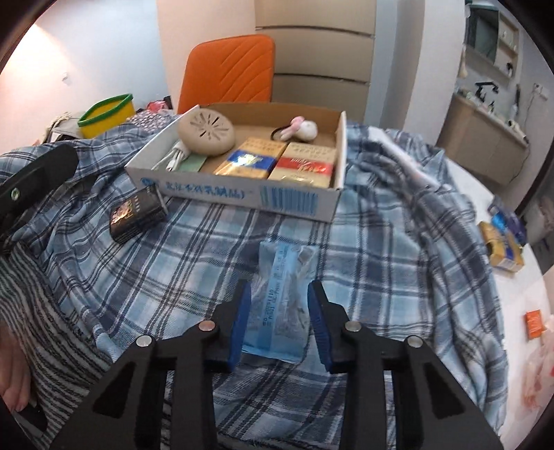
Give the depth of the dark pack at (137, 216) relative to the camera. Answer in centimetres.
About 16.7 centimetres.
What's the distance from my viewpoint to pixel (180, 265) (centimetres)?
About 16.5 centimetres.
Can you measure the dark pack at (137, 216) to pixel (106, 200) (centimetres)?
About 12.4 centimetres.
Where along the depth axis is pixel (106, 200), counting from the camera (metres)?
About 0.223 metres.
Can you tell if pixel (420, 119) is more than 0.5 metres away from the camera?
Yep.
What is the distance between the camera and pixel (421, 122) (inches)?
About 32.8 inches.
